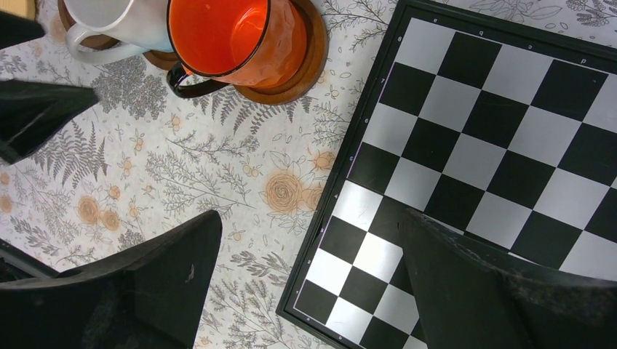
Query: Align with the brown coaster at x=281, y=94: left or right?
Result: left
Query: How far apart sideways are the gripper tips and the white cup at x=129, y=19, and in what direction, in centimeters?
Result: 14.6 left
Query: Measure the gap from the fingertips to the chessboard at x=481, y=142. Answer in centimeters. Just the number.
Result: 17.1
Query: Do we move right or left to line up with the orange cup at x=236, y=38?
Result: left
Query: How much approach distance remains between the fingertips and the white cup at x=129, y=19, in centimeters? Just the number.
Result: 17.8
